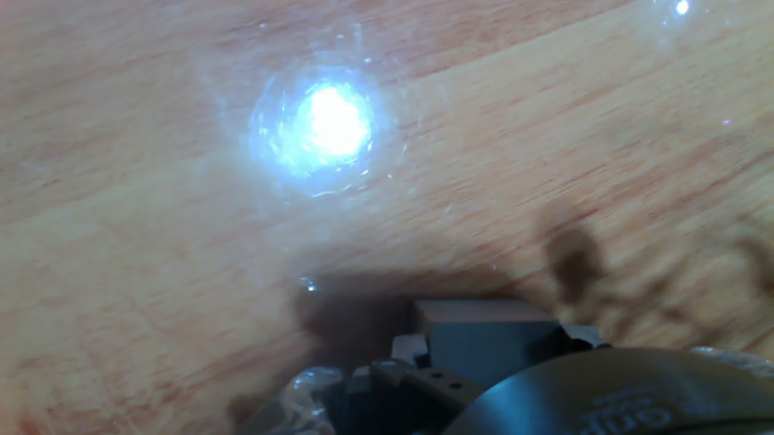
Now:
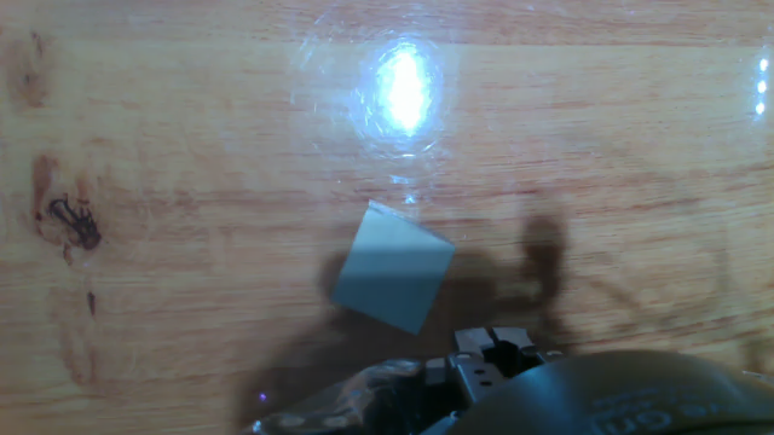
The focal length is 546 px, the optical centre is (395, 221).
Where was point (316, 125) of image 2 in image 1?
[302, 234]
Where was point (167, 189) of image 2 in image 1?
[143, 388]
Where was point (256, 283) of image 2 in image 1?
out of view
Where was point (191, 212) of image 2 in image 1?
[185, 404]
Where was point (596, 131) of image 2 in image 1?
[636, 113]
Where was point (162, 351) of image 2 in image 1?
out of view
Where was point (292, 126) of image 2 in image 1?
[273, 247]
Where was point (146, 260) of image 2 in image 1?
out of view
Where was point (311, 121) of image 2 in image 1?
[294, 232]
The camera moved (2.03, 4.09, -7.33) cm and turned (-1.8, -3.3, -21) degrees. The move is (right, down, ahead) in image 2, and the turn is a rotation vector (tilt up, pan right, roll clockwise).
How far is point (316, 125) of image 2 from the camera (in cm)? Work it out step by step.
In image 1: (302, 234)
Lens distortion: small
Corrected for the turn = (302, 234) rotated by (1.8, 3.3, 21) degrees = (338, 189)
Disparity in y = 189 - 125 = 64 px
Pixels from centre = 189 - 221 = -32 px
Depth = (focal length * move down - pixels from centre * move ahead) / disparity = (546 * 4.09 - (-32) * (-7.33)) / 64 = (2233.14 - 234.56) / 64 = 1998.58 / 64 = 31.2 cm
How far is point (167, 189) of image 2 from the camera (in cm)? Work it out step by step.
In image 1: (143, 388)
Lens distortion: small
Corrected for the turn = (143, 388) rotated by (1.8, 3.3, 21) degrees = (143, 274)
Disparity in y = 274 - 189 = 85 px
Pixels from centre = 274 - 221 = 53 px
Depth = (focal length * move down - pixels from centre * move ahead) / disparity = (546 * 4.09 - 53 * (-7.33)) / 85 = (2233.14 - (-388.49)) / 85 = 2621.63 / 85 = 30.8 cm
